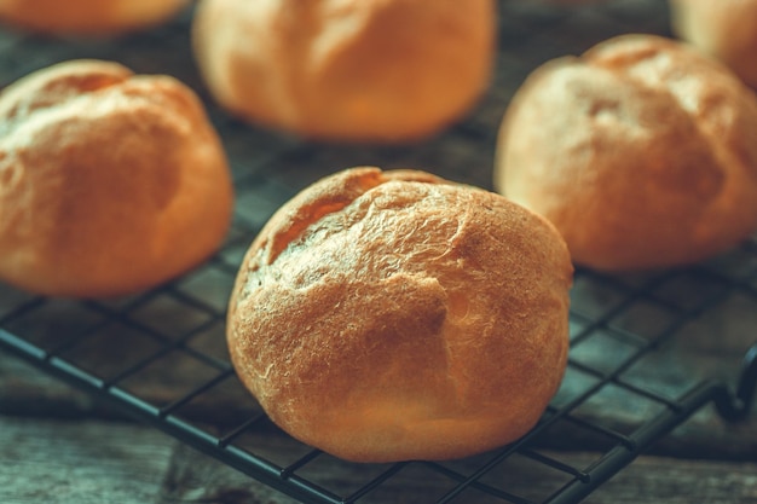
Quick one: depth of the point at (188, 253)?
36.4 cm or so.
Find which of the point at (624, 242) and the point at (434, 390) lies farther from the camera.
That would be the point at (624, 242).
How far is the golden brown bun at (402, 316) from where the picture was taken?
30.2 cm.
